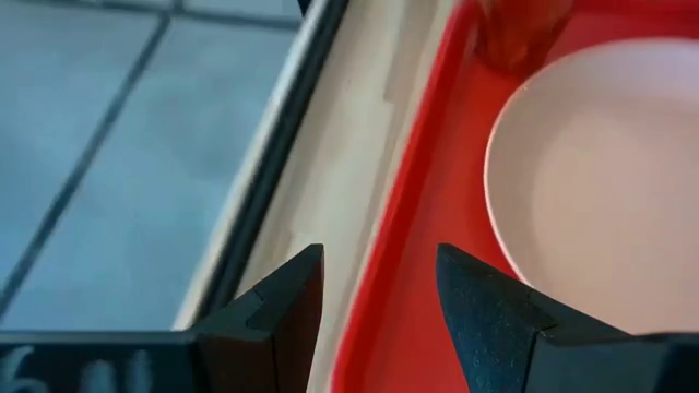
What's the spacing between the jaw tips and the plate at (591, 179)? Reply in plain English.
248 mm away.
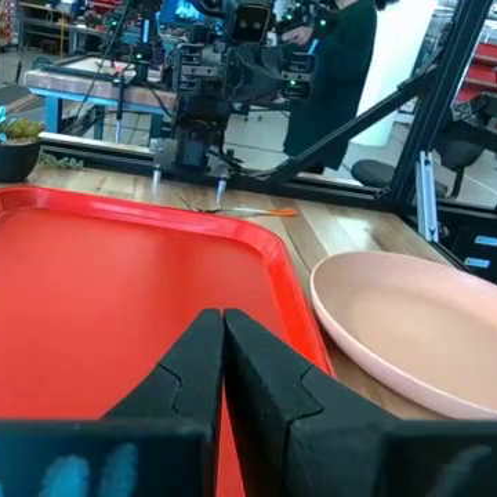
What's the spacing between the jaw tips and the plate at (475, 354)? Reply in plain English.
411 mm away.
